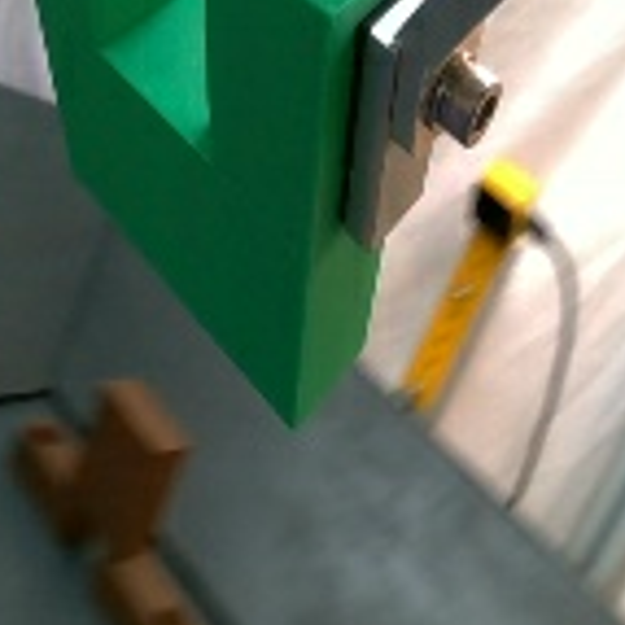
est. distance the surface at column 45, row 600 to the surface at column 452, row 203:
17 inches
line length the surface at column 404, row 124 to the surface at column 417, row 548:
18 inches
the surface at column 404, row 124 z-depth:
5 inches
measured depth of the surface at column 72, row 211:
25 inches
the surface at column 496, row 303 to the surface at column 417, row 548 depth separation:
4 inches
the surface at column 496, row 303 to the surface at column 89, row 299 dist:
15 inches
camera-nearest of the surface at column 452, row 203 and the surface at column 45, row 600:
the surface at column 45, row 600
